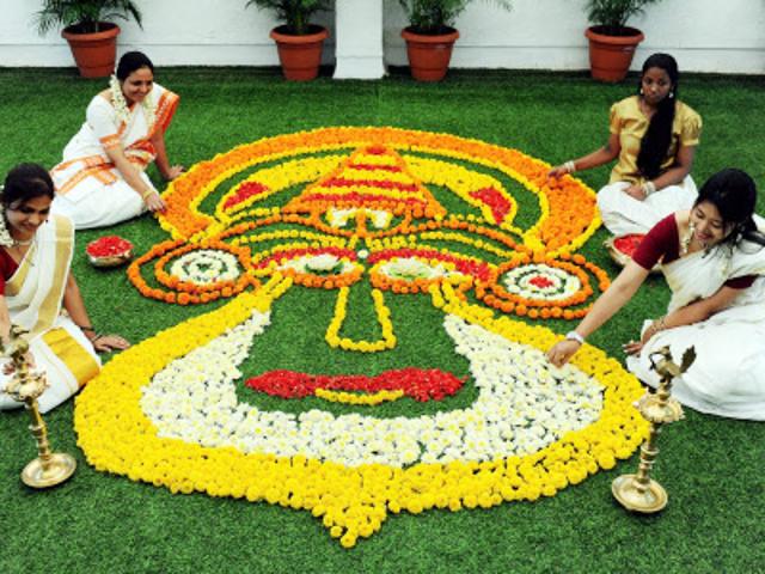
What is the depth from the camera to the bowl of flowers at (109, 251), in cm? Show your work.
Edges: (86, 254), (133, 248)
Actual size across the view ≈ 29.8 cm
Apparent size = √((133 − 86)² + (254 − 248)²) = 47 px
Focal length ≈ 790 px
Distance = focal length × actual size / apparent size = 790 × 29.8 / 47 = 500.9 cm
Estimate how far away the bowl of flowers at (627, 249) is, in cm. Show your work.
Edges: (604, 242), (661, 267)
Actual size across the view ≈ 39.4 cm
Apparent size = √((661 − 604)² + (267 − 242)²) = 62 px
Distance = focal length × actual size / apparent size = 790 × 39.4 / 62 = 502.0 cm
